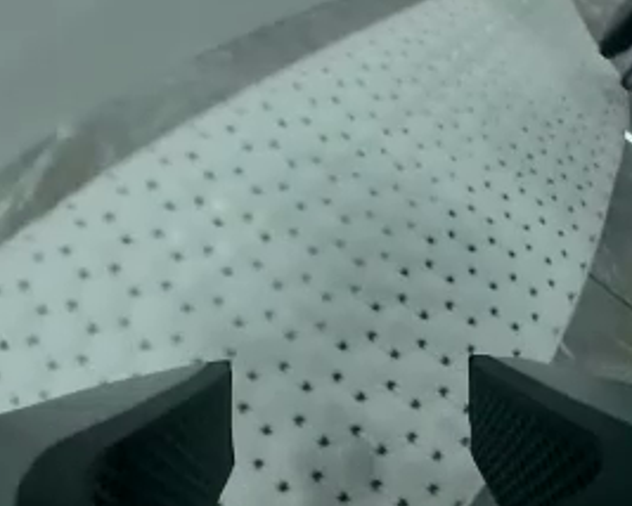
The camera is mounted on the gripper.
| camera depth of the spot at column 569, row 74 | 9.9 inches |
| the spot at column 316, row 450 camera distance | 5.4 inches |
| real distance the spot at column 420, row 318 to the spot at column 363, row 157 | 3.7 inches |
